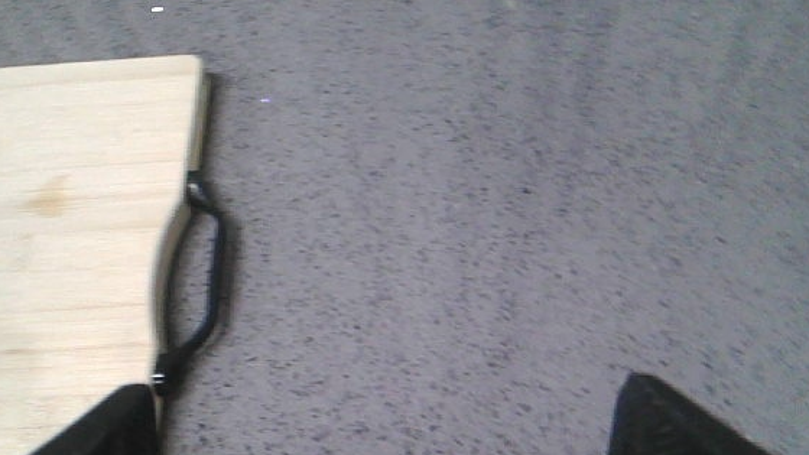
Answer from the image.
<question>Is the separation between the cutting board at (x=58, y=165) and the tool tip below 120 millimeters?</question>
<answer>no</answer>
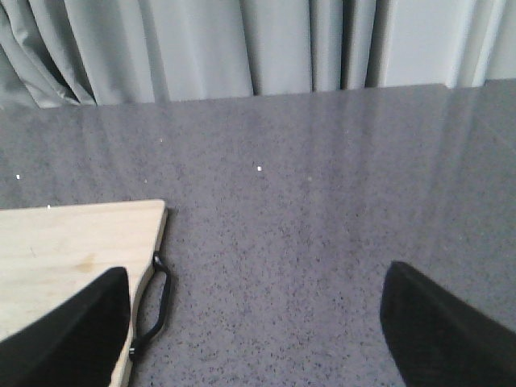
<question>Is the separation between the cutting board at (x=56, y=249) and the tool tip below 300 millimeters?</question>
<answer>no</answer>
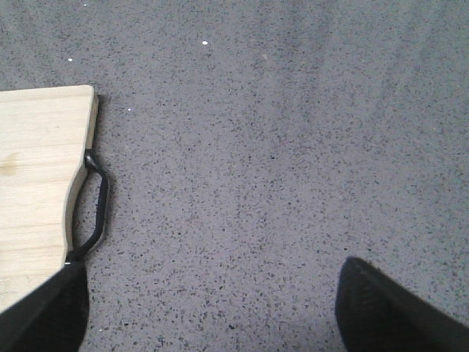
<question>Is the separation between the cutting board at (x=26, y=138) and the tool tip below 200 millimeters?</question>
<answer>no</answer>
